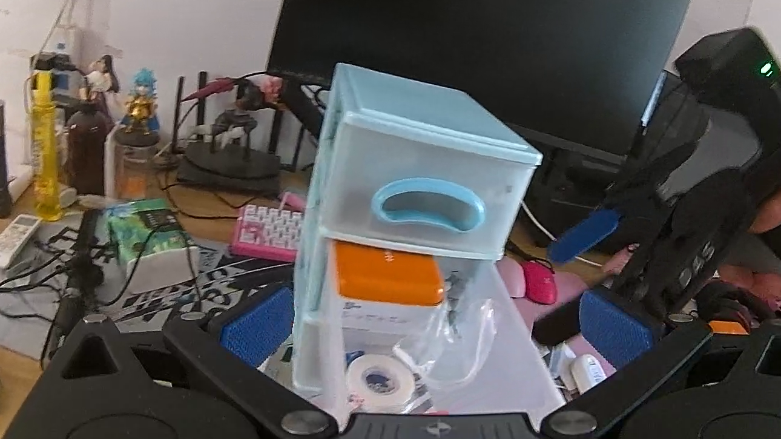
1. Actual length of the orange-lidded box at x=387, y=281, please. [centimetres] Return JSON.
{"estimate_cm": 8.5}
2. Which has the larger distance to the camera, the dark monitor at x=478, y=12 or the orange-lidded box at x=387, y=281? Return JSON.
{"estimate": "dark monitor"}
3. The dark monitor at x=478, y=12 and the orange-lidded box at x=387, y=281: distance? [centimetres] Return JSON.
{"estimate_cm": 39.3}
